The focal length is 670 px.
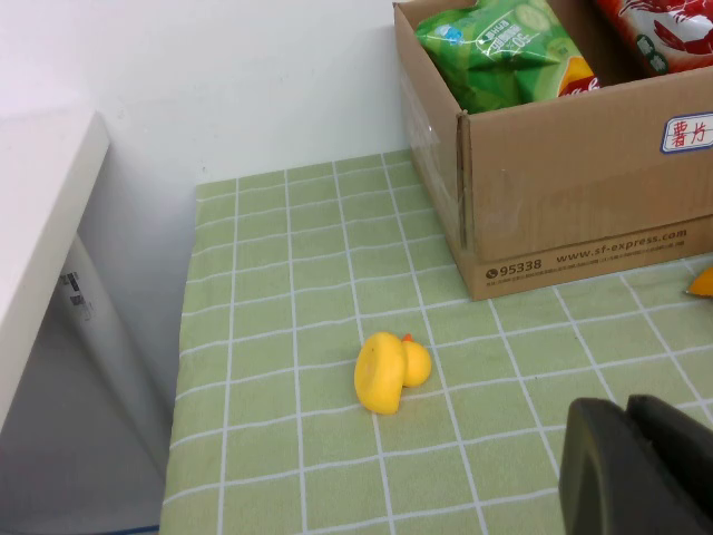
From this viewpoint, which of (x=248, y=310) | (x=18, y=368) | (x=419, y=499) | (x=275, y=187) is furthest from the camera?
(x=275, y=187)

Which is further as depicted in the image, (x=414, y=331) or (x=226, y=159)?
(x=226, y=159)

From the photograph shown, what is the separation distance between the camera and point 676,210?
46.4 centimetres

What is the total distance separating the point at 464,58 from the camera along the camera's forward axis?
0.479 meters

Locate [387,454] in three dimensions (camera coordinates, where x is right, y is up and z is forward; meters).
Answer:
(0.021, -0.107, 0.406)

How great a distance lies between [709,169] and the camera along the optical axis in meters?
0.444

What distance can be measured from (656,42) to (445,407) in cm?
31.3

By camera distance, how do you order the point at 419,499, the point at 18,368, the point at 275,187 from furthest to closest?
the point at 275,187, the point at 18,368, the point at 419,499

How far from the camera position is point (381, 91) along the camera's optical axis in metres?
0.636

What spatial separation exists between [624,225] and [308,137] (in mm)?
320

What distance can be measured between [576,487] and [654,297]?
1.341 feet

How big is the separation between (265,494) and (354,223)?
269 mm

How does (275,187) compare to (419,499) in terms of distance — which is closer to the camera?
(419,499)

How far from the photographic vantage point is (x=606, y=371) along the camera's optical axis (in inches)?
16.92

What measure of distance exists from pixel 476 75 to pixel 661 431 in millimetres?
430

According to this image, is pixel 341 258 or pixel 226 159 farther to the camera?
pixel 226 159

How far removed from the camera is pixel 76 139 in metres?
0.610

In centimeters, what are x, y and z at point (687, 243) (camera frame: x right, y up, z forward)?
(24.1, 2.4, 48.8)

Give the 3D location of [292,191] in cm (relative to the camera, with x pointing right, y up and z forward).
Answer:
(-5.8, 8.3, 65.2)

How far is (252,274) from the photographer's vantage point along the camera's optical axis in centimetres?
56.1

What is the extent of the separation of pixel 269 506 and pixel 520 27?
1.195 feet

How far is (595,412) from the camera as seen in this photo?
10.3 cm

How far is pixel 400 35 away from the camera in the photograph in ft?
1.820
